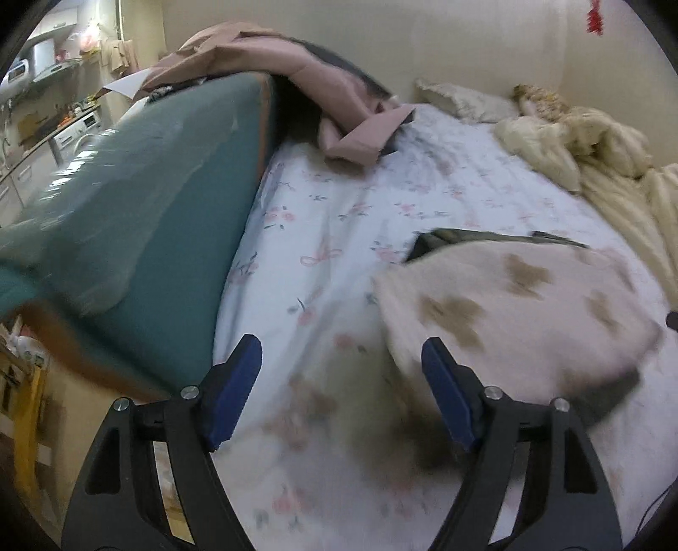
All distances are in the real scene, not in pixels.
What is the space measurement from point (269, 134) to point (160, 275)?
0.401 metres

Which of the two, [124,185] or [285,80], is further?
[285,80]

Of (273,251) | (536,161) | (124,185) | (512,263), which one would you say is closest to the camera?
(124,185)

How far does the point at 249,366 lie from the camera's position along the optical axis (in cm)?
9.8

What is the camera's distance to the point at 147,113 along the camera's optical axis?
0.142 meters

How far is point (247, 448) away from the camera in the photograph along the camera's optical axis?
0.172 metres

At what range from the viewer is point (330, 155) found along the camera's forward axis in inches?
17.86

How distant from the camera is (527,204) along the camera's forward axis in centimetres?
43.2

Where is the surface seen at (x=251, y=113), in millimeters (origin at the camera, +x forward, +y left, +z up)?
(306, 128, 228)

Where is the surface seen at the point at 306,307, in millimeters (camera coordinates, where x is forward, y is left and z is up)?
(258, 35, -33)

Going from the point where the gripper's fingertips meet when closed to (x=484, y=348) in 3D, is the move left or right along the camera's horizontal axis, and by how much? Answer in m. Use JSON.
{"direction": "right", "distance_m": 0.085}

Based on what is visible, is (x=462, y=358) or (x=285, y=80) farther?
(x=285, y=80)

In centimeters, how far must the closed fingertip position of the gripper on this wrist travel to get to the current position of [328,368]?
10.7

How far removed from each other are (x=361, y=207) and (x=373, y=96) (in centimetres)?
38.4

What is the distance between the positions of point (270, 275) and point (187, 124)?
0.176 m

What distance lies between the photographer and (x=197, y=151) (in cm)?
17.8

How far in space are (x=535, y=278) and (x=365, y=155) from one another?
36.3 cm

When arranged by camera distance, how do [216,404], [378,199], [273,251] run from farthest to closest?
[378,199], [273,251], [216,404]

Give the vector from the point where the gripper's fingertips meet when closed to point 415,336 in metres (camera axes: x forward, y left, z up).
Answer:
(0.012, -0.043, -0.001)

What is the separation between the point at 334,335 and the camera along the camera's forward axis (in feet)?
0.804

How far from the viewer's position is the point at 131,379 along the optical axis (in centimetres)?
11.5

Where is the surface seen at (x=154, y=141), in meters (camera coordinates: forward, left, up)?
(0.128, 0.127, 0.090)

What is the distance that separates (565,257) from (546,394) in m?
0.126

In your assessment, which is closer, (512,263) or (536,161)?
(512,263)

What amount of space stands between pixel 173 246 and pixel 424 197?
0.398 metres

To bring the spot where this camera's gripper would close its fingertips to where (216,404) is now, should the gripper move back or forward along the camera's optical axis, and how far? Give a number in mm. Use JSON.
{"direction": "back", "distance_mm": 63}

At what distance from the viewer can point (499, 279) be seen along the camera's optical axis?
0.163m
